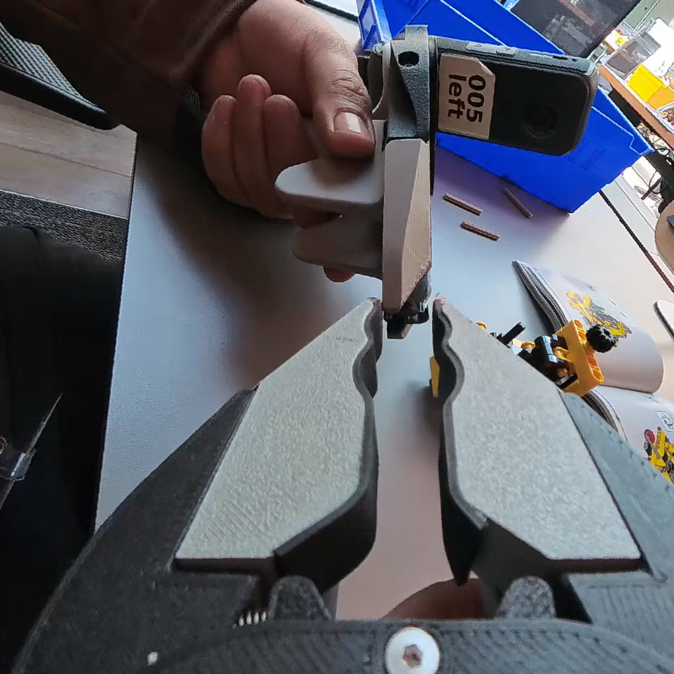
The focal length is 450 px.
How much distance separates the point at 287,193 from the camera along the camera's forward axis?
0.171 metres

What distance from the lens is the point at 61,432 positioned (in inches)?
11.18

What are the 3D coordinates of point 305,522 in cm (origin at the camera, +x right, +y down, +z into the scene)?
(-0.4, 2.8, 6.9)

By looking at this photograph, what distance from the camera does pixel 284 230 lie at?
0.263 m

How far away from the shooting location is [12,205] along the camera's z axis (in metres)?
1.135

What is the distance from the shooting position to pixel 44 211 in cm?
115.6

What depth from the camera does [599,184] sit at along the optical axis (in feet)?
1.509

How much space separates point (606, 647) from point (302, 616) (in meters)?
0.036

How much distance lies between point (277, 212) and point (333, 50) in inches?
3.02

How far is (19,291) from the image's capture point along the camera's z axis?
34.4 centimetres

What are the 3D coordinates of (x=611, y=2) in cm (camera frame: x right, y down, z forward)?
(86.8, -104.7, 130.6)

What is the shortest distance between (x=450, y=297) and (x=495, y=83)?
0.124m

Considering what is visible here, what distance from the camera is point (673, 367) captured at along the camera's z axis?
37.7cm

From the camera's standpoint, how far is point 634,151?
1.391ft

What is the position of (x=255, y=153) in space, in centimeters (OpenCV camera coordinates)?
(-3.3, -8.3, 21.6)
